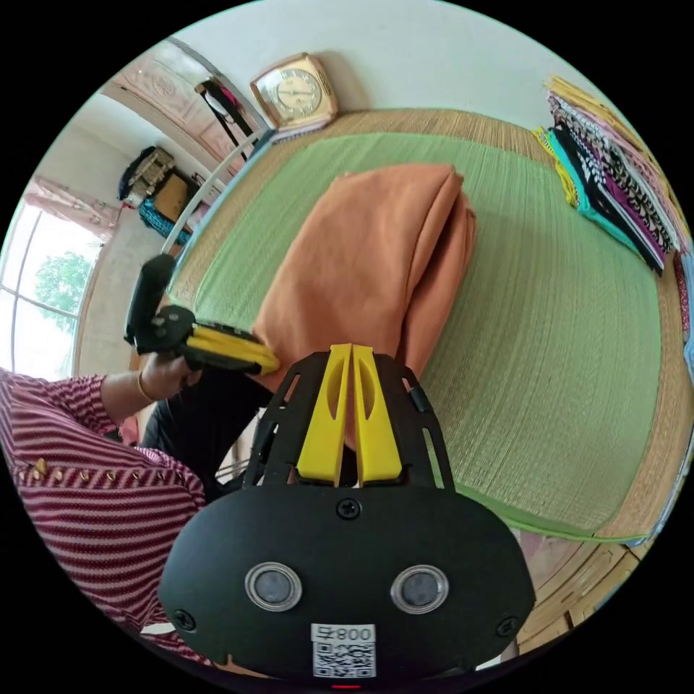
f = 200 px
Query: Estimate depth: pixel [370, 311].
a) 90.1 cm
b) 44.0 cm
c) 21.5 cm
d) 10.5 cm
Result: c
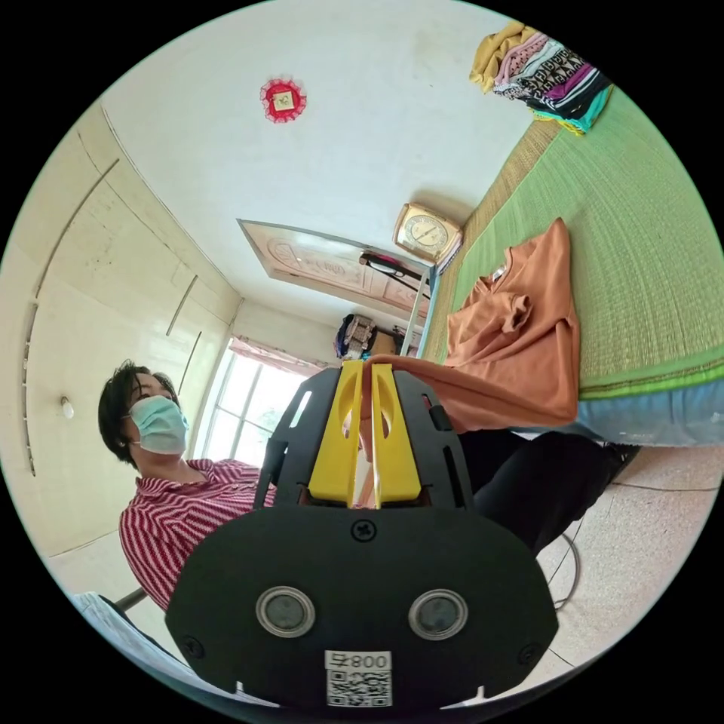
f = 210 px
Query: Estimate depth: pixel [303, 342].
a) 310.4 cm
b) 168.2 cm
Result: a
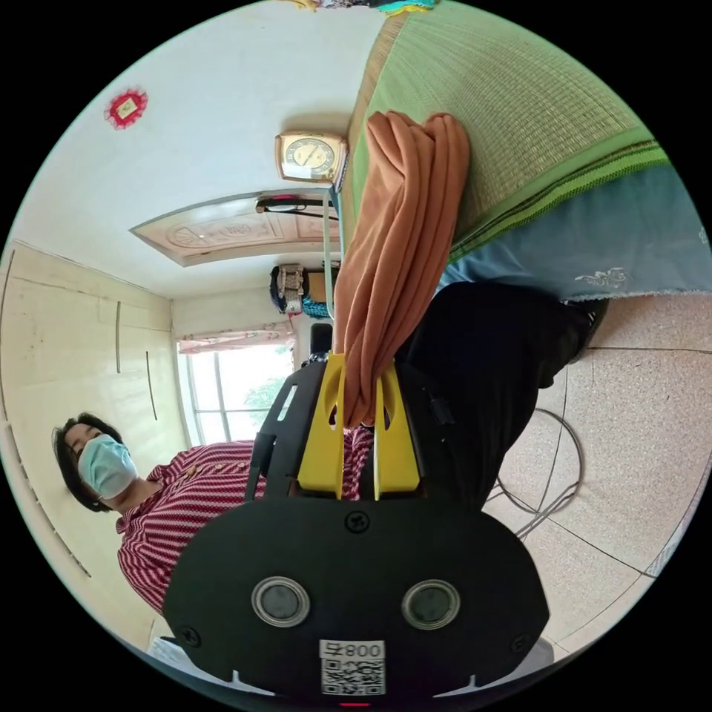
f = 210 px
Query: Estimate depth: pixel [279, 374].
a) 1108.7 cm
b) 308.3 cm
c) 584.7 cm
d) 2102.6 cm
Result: b
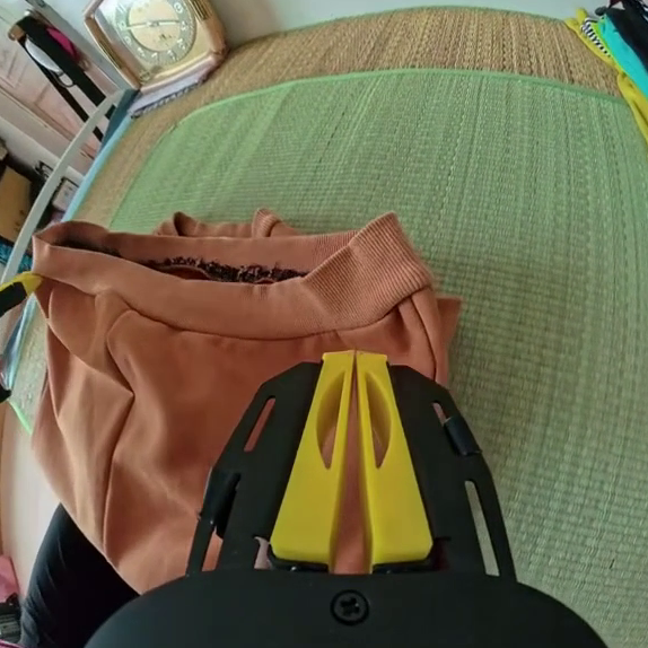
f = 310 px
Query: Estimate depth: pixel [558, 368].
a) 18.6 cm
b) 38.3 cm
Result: a
